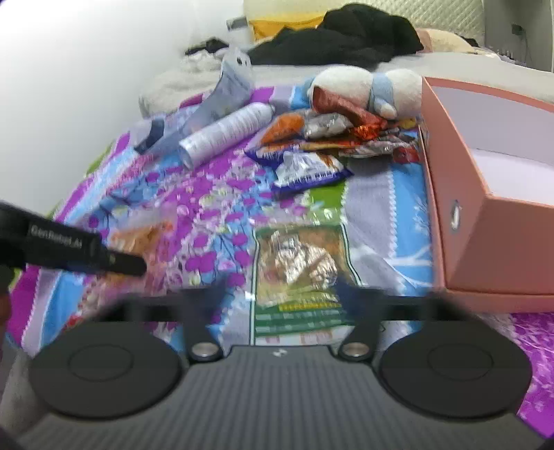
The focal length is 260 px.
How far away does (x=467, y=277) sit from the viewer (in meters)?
0.143

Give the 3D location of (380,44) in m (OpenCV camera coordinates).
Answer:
(0.341, -0.583, 0.696)

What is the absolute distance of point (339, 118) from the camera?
1.259ft

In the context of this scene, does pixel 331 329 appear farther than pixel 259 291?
No

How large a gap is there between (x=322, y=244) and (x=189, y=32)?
2.107m

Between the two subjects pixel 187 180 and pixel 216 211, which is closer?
pixel 216 211

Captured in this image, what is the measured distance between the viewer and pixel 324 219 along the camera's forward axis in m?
0.279

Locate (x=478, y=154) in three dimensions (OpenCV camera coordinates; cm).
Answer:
(32.2, -9.6, 32.1)

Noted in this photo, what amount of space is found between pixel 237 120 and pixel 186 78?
0.492 m

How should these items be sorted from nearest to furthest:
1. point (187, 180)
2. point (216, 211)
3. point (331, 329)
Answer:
point (331, 329), point (216, 211), point (187, 180)

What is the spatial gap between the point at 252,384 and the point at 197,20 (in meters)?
2.379

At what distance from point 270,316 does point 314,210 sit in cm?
13.6

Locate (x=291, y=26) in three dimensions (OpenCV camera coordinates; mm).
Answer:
(69, -1256, 1391)

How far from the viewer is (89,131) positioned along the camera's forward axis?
3.060 feet

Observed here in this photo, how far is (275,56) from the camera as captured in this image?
0.699 m

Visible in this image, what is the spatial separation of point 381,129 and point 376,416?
39.6cm

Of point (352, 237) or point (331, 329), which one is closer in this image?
point (331, 329)

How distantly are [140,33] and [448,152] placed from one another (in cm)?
170.4

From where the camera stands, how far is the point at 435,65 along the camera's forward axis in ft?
1.878

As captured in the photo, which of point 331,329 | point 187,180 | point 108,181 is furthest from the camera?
point 108,181

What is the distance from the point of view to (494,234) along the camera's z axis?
0.114 metres

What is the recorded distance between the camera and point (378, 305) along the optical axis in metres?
0.077

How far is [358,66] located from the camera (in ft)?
2.060
